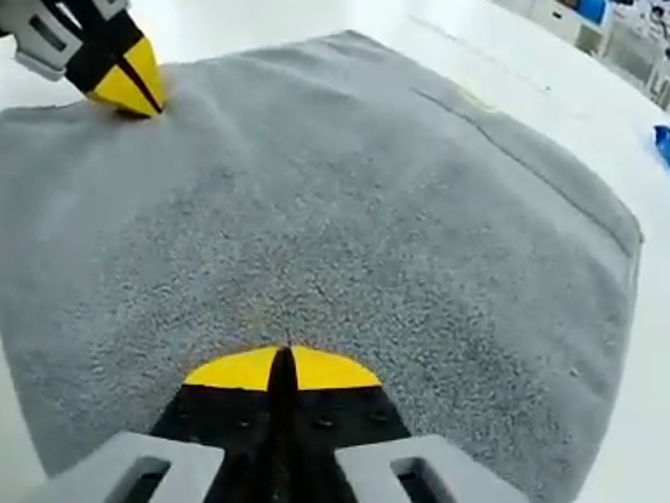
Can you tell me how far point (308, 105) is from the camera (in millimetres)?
231

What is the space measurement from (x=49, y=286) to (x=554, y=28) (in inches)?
111.02

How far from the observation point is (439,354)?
5.45 inches

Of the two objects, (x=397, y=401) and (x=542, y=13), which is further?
(x=542, y=13)

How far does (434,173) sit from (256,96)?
0.126m

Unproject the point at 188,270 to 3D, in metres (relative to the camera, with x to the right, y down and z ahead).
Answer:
(-0.057, 0.009, 0.138)

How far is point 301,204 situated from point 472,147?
14.0 centimetres

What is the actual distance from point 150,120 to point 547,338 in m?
0.249

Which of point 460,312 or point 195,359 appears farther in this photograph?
point 460,312

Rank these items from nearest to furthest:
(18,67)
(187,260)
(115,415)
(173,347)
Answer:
(115,415) → (173,347) → (187,260) → (18,67)

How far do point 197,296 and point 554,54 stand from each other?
0.750 meters

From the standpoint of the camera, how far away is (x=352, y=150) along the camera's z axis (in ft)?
0.677

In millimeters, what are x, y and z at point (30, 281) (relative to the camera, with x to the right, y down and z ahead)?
(-125, 19, 115)

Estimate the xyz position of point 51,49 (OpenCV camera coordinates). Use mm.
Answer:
(-145, -100, 126)

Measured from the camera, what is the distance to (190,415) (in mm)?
71

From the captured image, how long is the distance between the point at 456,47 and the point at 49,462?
1.704 ft

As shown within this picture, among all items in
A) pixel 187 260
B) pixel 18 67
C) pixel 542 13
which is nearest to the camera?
pixel 187 260

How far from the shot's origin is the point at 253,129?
202 millimetres

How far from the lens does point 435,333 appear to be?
14.4 cm

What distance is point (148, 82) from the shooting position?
0.595 ft

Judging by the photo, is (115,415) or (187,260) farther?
(187,260)

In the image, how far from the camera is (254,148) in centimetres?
19.1

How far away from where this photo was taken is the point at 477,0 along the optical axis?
76.6cm
